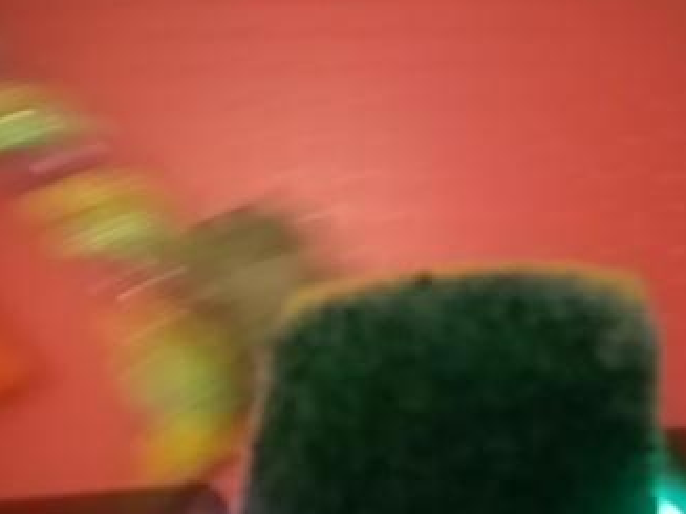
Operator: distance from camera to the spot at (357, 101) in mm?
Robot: Seen from the camera, the spot at (357, 101) lies at a depth of 158 mm.
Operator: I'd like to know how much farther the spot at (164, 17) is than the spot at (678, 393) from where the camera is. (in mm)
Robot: In this image, the spot at (164, 17) is behind the spot at (678, 393) by roughly 23 mm.
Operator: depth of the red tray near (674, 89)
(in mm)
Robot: The red tray near (674, 89) lies at roughly 152 mm from the camera.
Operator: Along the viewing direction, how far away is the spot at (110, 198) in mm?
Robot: The camera's distance to the spot at (110, 198) comes out to 151 mm.
